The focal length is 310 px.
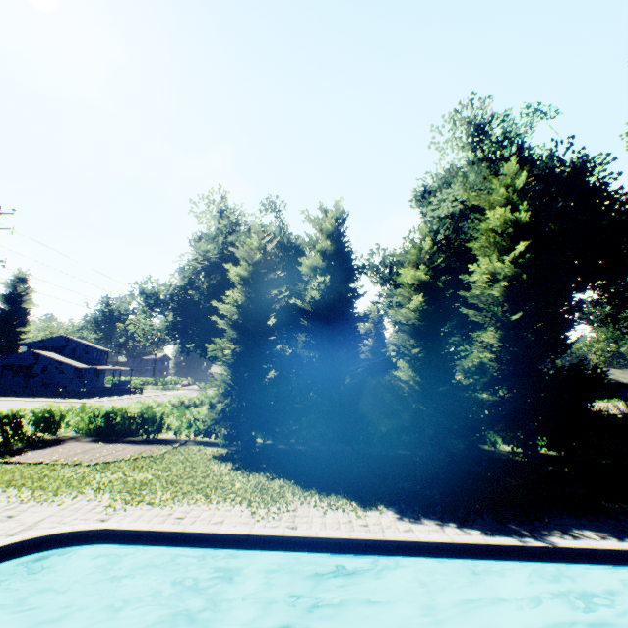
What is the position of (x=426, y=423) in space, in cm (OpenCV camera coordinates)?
(594, 578, 1659)

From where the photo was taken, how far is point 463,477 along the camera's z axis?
42.1 feet

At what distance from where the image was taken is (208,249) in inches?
1139

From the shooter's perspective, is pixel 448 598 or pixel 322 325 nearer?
pixel 448 598

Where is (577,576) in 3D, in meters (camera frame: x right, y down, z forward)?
(6.32, 6.29, 7.55)

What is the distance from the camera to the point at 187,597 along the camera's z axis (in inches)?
299

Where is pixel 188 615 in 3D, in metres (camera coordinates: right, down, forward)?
(-2.99, 7.20, 7.52)

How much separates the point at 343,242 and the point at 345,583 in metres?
15.0

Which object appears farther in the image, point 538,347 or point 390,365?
point 390,365

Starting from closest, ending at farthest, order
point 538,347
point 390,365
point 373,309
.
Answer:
1. point 538,347
2. point 390,365
3. point 373,309

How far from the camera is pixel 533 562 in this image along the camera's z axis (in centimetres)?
762

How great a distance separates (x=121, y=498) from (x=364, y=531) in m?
7.39

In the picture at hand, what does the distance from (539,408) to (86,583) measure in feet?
57.2

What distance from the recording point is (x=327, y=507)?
31.5 feet

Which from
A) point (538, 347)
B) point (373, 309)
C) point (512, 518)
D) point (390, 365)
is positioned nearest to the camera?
point (512, 518)

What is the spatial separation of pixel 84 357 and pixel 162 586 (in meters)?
64.1

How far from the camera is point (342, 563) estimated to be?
7680mm

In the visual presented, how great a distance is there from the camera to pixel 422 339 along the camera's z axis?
16906 mm

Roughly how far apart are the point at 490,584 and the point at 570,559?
204 cm

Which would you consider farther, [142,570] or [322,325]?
[322,325]

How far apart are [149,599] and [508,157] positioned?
31.5 meters

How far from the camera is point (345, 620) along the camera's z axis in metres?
7.45

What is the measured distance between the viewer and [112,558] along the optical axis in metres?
7.78
